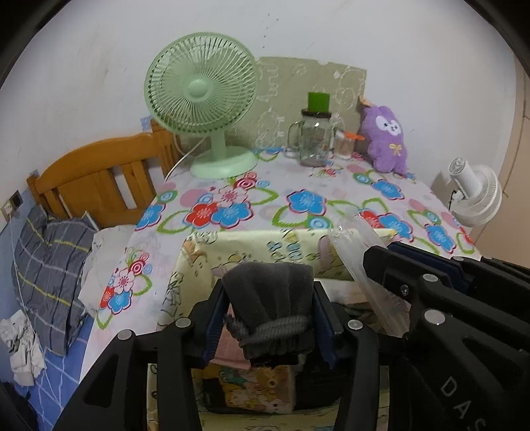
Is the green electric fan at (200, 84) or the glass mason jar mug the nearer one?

The green electric fan.

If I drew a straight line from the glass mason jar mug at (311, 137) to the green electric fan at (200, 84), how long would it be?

27.5 cm.

